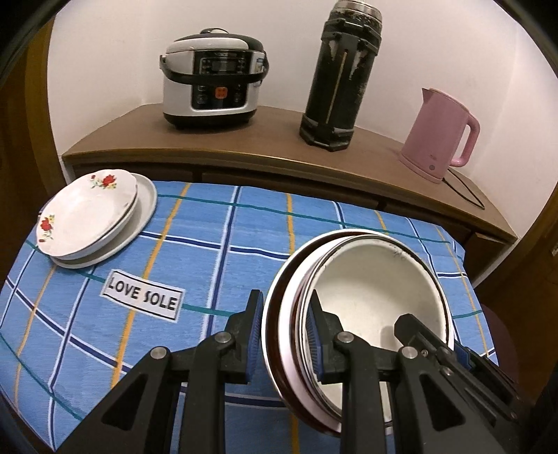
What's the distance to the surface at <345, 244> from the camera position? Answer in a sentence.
Looking through the camera, the surface at <345, 244> is about 0.113 meters away.
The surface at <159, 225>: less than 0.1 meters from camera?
no
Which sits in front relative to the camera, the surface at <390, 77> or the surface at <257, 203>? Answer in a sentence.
Depth-wise, of the surface at <390, 77> and the surface at <257, 203>, the nearer is the surface at <257, 203>.
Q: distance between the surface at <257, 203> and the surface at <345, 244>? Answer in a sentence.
distance from the surface at <257, 203> to the surface at <345, 244> is roughly 0.209 meters
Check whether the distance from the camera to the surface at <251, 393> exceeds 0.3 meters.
no
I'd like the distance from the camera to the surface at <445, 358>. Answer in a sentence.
The surface at <445, 358> is at a depth of 0.069 meters.
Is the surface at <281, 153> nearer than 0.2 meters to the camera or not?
no
